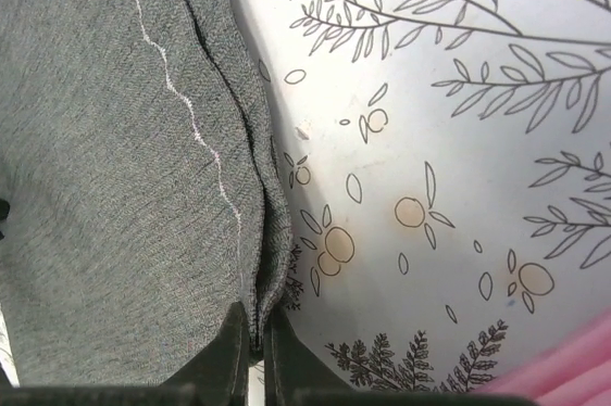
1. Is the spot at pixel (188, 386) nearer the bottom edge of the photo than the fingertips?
Yes.
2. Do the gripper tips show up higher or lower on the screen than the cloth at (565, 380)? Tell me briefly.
The gripper tips are higher in the image.
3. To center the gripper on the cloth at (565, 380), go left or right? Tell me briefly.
It's right for the cloth at (565, 380).
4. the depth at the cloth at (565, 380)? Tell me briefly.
About 9 centimeters from the camera.
